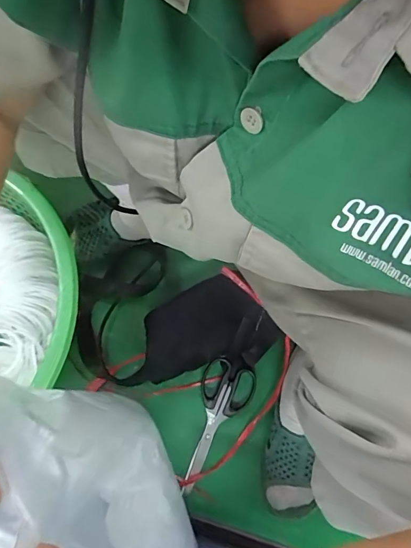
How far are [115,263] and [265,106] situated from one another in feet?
1.55

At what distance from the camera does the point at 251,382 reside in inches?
23.52

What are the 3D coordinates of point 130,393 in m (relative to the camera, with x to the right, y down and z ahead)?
(-0.110, 0.175, 0.622)

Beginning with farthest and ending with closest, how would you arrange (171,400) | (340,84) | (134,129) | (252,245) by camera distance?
(171,400) → (134,129) → (252,245) → (340,84)

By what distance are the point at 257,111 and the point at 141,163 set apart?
106mm

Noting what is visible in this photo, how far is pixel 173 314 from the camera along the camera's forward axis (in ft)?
1.94

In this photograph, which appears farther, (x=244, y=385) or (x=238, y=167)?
(x=244, y=385)

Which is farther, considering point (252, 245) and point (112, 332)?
point (112, 332)

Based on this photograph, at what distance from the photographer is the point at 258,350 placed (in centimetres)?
59.3

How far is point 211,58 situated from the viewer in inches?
8.71

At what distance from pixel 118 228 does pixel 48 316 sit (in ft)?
0.53

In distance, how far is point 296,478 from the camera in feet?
1.76

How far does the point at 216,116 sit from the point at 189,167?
0.121ft

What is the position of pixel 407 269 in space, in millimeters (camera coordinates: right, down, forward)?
(94, -2, 187)

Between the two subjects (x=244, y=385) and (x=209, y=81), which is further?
(x=244, y=385)

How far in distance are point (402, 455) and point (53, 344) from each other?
1.336 feet

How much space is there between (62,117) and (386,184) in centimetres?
33.4

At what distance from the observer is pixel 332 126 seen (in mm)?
164

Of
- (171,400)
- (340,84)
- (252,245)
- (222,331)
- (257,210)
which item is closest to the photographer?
(340,84)

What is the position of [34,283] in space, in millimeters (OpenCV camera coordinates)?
(-240, 12, 593)

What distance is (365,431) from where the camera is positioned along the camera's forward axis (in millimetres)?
216

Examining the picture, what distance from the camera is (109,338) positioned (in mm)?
636

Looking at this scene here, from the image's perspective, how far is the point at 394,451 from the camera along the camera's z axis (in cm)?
19.9
